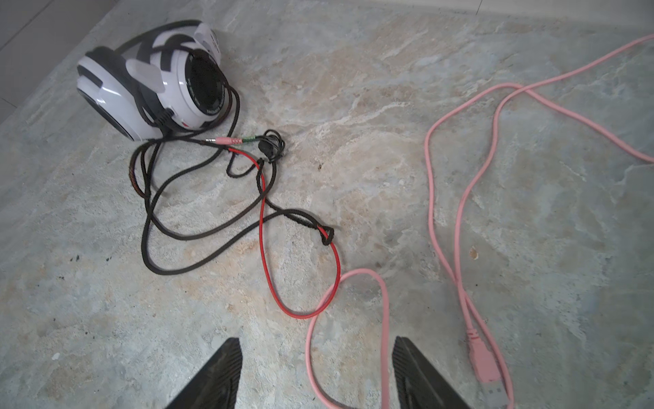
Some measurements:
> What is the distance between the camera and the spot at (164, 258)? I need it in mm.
268 mm
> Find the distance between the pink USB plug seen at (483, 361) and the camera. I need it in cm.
18.2 cm
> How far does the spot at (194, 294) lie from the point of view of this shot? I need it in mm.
247 mm
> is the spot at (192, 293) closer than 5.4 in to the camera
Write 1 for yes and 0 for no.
0
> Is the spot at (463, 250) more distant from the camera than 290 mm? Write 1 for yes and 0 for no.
0
